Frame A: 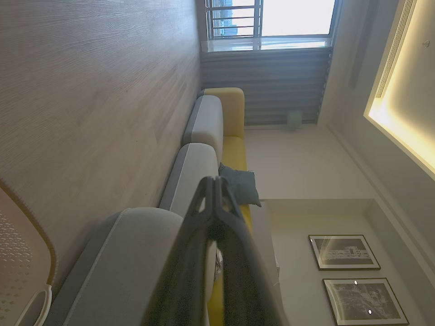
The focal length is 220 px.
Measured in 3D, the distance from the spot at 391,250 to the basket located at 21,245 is 3.11 m.
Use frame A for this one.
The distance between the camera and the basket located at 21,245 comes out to 0.40 m.
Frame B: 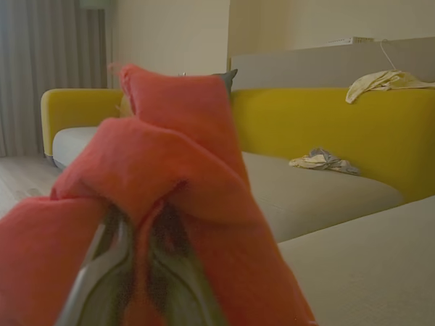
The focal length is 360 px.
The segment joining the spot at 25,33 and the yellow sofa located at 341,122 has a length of 3.10 m.
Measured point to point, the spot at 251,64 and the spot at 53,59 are 2.28 m apart.
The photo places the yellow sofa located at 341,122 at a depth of 1.54 m.
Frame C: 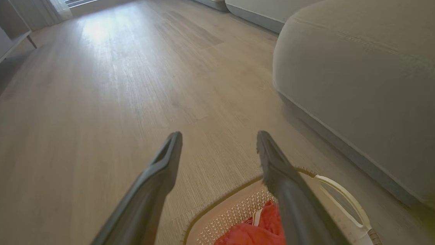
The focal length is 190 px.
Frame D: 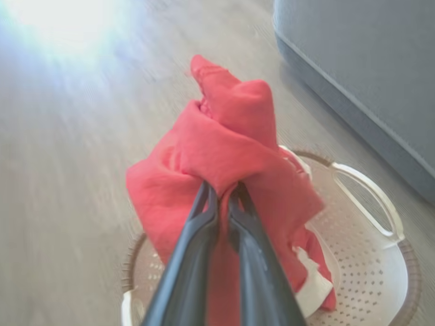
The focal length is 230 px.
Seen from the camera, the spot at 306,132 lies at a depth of 0.52 m.
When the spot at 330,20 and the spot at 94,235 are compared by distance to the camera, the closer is the spot at 330,20.
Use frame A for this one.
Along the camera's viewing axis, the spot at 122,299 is 0.53 m out.
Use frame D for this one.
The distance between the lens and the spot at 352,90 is 0.38 m.
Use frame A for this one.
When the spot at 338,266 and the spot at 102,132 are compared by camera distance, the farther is the spot at 338,266.
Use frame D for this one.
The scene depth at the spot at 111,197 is 0.47 m.
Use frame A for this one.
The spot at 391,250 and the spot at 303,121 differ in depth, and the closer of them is the spot at 391,250.
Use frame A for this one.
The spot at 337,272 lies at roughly 2.22 m from the camera.
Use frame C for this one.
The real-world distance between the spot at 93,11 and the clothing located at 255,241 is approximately 3.68 m.
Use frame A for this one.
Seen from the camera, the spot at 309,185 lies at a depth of 2.85 m.
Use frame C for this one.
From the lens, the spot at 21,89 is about 1.25 m away.
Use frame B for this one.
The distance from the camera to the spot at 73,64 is 3.58 m.
